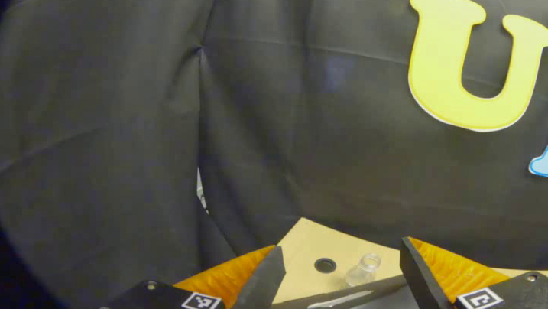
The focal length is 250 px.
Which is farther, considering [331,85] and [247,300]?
[331,85]

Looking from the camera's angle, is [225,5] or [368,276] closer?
[368,276]

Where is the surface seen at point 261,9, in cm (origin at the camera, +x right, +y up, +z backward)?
(-5.8, 42.0, -53.7)

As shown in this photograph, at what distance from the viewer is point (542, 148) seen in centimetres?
32.6

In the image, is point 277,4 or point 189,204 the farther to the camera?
point 189,204

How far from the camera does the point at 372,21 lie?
0.449m

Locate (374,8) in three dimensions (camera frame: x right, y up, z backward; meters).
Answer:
(0.211, 0.383, -0.431)

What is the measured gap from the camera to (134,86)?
1.728 feet

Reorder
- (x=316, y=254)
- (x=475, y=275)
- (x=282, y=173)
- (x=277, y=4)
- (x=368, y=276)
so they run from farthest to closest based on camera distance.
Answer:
(x=282, y=173) → (x=316, y=254) → (x=277, y=4) → (x=368, y=276) → (x=475, y=275)

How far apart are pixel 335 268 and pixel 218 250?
538 mm

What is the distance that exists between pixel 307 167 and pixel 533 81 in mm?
664

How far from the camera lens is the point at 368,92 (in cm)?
52.6

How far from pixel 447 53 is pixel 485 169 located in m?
0.346

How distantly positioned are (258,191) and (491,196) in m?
0.701

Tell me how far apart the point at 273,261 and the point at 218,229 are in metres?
0.886

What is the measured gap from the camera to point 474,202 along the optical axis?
0.480m

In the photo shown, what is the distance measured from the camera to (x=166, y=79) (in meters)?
0.586

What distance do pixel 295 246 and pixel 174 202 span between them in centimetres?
39.7

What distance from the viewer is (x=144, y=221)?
0.658 meters

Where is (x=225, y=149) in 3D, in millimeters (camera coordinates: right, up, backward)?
(-155, 15, -759)

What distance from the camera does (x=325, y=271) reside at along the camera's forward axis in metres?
0.575

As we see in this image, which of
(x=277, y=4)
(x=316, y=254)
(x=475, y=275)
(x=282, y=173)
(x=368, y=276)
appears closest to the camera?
(x=475, y=275)

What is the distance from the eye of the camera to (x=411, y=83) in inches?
18.19
